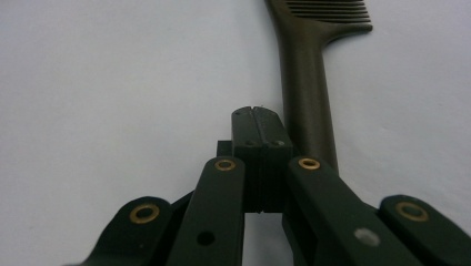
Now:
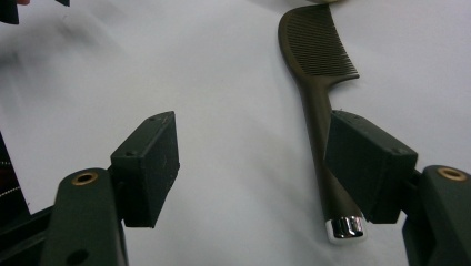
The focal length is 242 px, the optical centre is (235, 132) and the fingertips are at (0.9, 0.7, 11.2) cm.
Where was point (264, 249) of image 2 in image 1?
out of view
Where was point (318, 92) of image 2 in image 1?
[306, 49]
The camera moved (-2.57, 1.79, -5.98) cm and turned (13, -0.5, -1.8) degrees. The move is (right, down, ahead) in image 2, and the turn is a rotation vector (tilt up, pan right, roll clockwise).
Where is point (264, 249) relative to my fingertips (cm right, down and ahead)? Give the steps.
Same point in image 1: out of view, so can't triangulate
Depth by eye ~ 13.8 cm
Right of the camera = (x - centre x) * depth / focal length = (264 - 235) * 13.8 / 242 = 1.7 cm
Down from the camera = (y - centre y) * depth / focal length = (249 - 132) * 13.8 / 242 = 6.7 cm
Offset = (right, down, depth) - fingertips = (1.7, 6.7, 13.8) - (0.9, 0.7, 11.2) = (0.8, 6.0, 2.6) cm
Is that point where the fingertips would close? no
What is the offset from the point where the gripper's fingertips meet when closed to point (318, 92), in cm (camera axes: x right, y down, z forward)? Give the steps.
Same point in image 1: (306, 49)
Lens distortion: small
Without the rotation = (306, 49) rotated by (-13, 0.5, 1.8) degrees = (306, 109)
Shift in y = 109 - 92 = 17 px
Pixels from centre = 109 - 132 = -23 px
Depth = (focal length * move down - pixels from centre * move ahead) / shift = (242 * 1.79 - (-23) * (-5.98)) / 17 = (433.18 - 137.54) / 17 = 295.64 / 17 = 17.4 cm
Right of the camera = (x - centre x) * depth / focal length = (318 - 235) * 17.4 / 242 = 6.0 cm
Down from the camera = (y - centre y) * depth / focal length = (92 - 132) * 17.4 / 242 = -2.9 cm
Offset = (right, down, depth) - fingertips = (6.0, -2.9, 17.4) - (0.9, 0.7, 11.2) = (5.1, -3.6, 6.2) cm
Is that point where the fingertips would close? no
